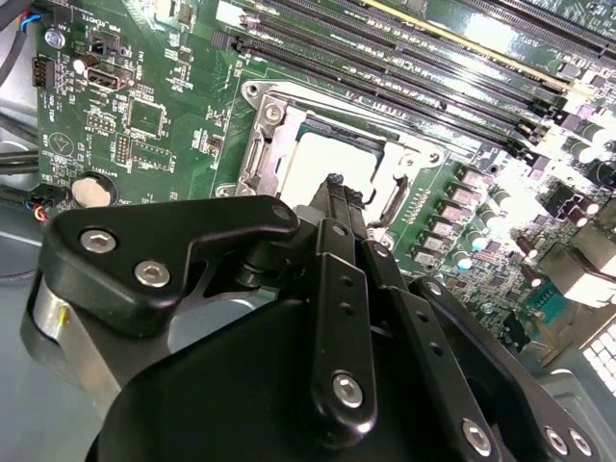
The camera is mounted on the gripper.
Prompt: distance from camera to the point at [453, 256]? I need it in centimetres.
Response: 22.0

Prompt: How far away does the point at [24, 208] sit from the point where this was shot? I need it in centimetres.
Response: 22.9

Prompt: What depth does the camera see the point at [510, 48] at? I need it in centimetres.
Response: 16.2

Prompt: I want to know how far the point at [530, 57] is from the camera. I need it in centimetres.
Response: 16.4

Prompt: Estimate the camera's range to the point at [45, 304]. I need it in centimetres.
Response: 7.3

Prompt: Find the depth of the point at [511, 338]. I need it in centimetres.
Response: 23.7

